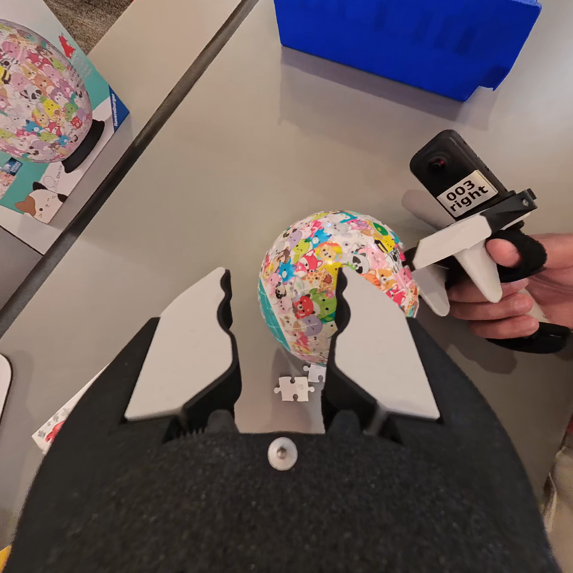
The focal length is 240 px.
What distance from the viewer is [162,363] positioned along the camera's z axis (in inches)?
2.84

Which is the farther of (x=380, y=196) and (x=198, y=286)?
(x=380, y=196)

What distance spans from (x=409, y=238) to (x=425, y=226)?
0.081 ft

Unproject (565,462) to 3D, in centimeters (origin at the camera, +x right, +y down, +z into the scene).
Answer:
(26.4, 16.6, 22.7)

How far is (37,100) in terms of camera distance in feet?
0.823

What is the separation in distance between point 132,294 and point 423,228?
355mm

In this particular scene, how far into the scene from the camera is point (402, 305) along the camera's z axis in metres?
0.155

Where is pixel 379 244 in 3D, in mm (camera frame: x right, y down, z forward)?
(61, -28, 158)

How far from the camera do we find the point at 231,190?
1.010 feet

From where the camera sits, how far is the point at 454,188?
23.4cm

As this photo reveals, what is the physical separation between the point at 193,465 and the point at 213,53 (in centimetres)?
48.9

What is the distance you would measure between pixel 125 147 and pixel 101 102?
2.01 inches

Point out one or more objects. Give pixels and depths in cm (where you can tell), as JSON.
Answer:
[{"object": "shiny metal screw", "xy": [282, 454], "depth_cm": 5.2}, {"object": "puzzle ball", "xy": [334, 279]}, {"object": "bin", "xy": [403, 43], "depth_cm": 27.6}, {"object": "box", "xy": [46, 118], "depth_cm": 26.4}]

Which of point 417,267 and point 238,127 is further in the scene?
point 238,127

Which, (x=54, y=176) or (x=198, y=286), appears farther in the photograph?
(x=54, y=176)

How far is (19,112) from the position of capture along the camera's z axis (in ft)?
0.802

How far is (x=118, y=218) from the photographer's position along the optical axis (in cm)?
31.0

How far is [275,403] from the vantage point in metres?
0.259
